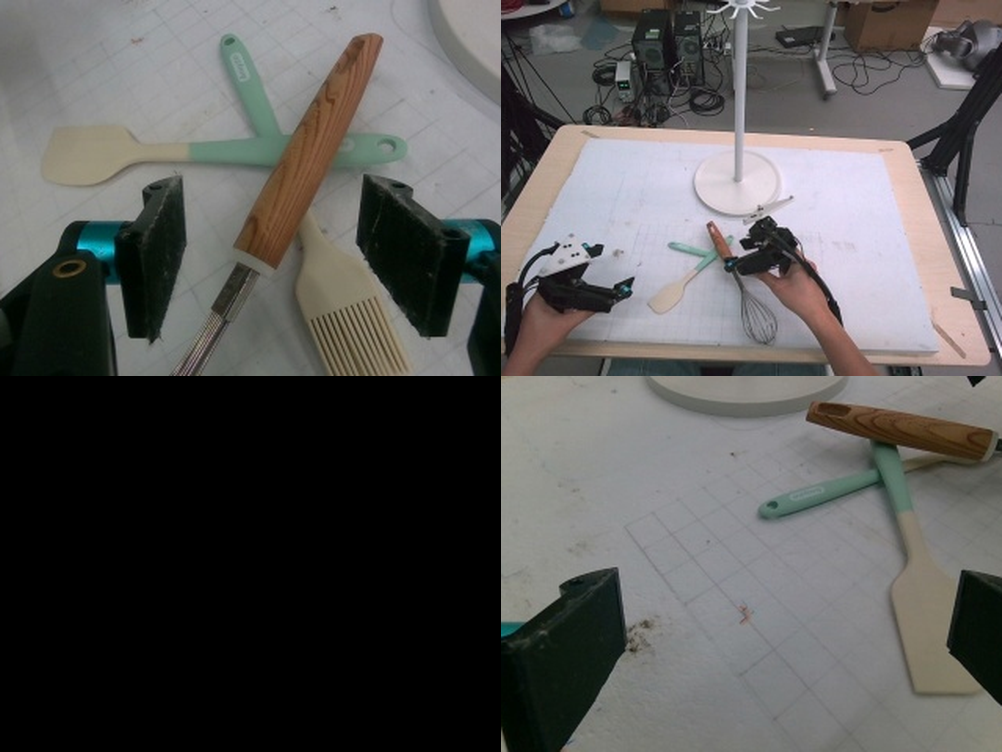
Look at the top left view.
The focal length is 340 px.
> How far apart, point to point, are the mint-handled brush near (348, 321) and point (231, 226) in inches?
2.7 inches
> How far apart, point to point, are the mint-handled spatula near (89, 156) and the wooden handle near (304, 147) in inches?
5.3 inches
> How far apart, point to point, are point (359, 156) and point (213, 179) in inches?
2.9 inches
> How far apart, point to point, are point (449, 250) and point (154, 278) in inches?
2.4 inches
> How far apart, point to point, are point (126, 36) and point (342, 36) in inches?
6.0 inches
